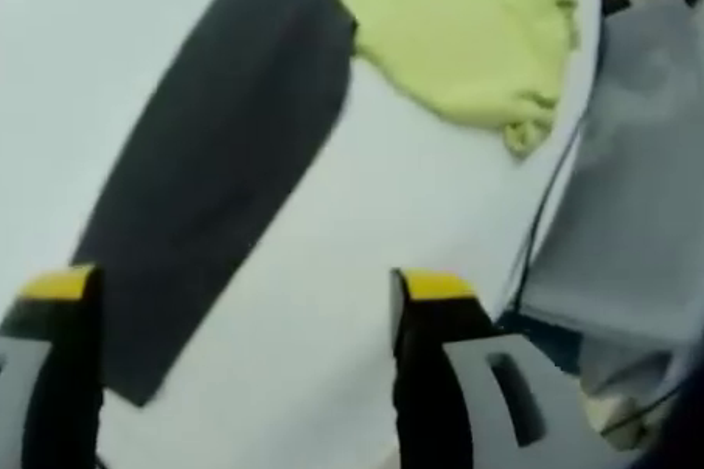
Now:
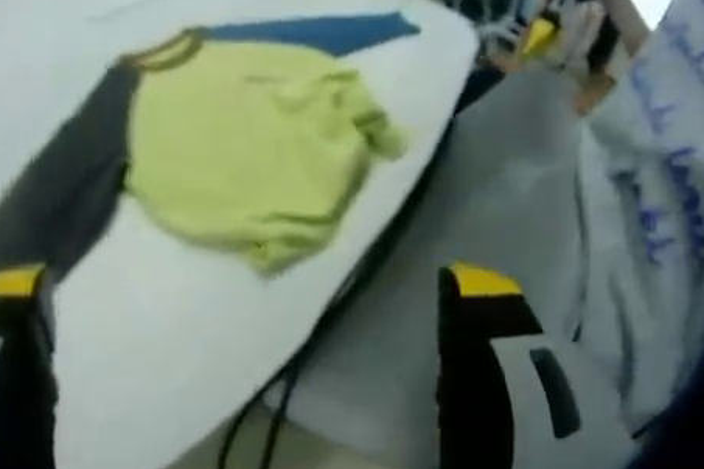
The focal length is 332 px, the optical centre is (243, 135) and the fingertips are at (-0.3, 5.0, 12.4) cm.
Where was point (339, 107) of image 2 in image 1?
out of view
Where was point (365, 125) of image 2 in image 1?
[562, 9]
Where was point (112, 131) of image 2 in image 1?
out of view
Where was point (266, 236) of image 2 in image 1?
[524, 116]
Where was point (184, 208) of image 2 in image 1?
[432, 79]
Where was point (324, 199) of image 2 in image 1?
[555, 81]
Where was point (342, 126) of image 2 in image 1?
[545, 6]
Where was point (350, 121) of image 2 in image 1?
[552, 2]
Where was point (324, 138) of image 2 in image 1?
[534, 17]
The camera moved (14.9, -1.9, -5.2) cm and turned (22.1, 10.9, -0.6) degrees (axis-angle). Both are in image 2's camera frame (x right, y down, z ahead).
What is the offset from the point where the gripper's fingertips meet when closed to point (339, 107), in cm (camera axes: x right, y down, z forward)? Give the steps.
Match in image 1: out of view, so can't triangulate
Depth by eye ≈ 35.5 cm
Right of the camera ≈ 10.6 cm
Down from the camera ≈ -3.0 cm
Offset = (right, down, depth) − fingertips = (10.6, -3.0, 35.5) − (-0.3, 5.0, 12.4) = (10.9, -8.0, 23.1) cm
If I closed now, would that point be between the fingertips? no
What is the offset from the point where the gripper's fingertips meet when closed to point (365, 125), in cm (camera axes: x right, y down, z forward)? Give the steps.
Match in image 1: (562, 9)
Lens distortion: too large to triangulate
Depth by eye ≈ 34.0 cm
Right of the camera ≈ 13.2 cm
Down from the camera ≈ -1.1 cm
Offset = (right, down, depth) − fingertips = (13.2, -1.1, 34.0) − (-0.3, 5.0, 12.4) = (13.5, -6.1, 21.6) cm
If I closed now, would that point be between the fingertips? no
